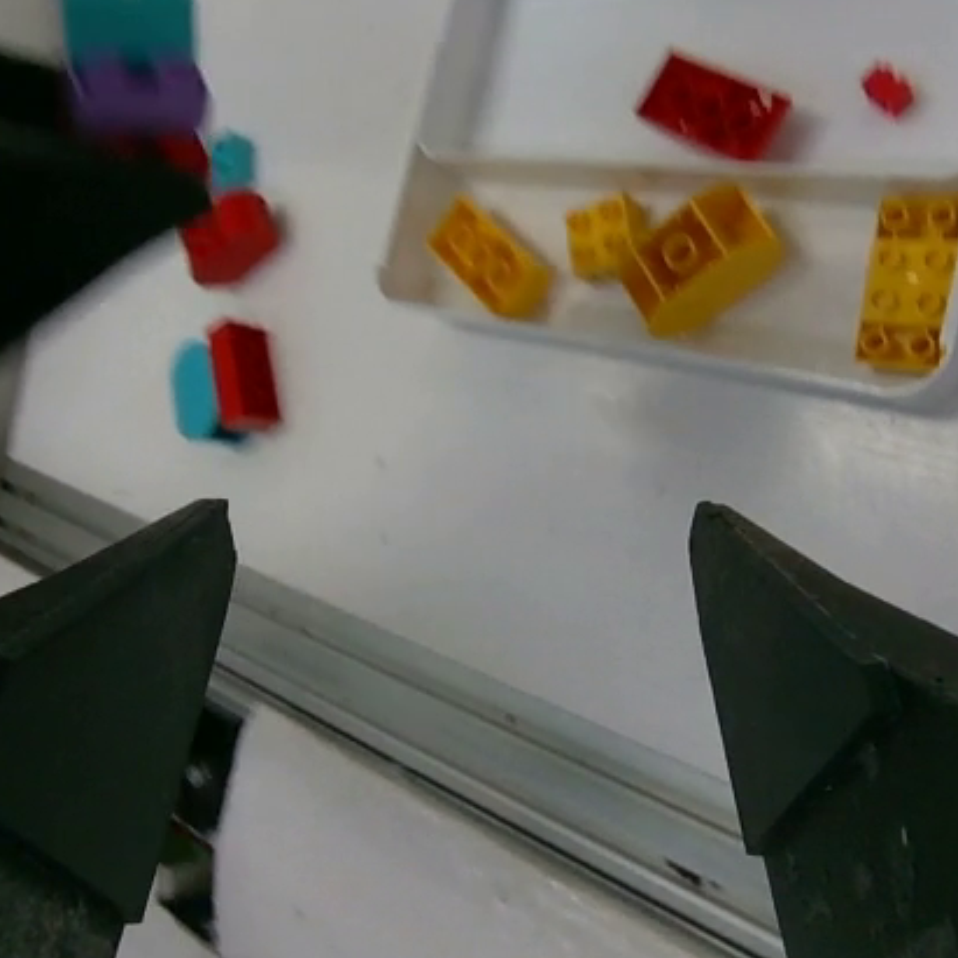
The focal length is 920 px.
What's the depth of the purple lego seen at [117, 99] in this frame (millimetres)? Tell me briefly.
Along the camera's viewing axis, the purple lego seen at [117, 99] is 219 millimetres out.

Let's figure out how wide the purple lego seen at [117, 99] is. Measure in millimetres. Tell me briefly.
The purple lego seen at [117, 99] has a width of 17 millimetres.

Length of the purple lego seen at [117, 99] (millimetres)? Tell me briefly.
Physically, the purple lego seen at [117, 99] is about 31 millimetres in length.

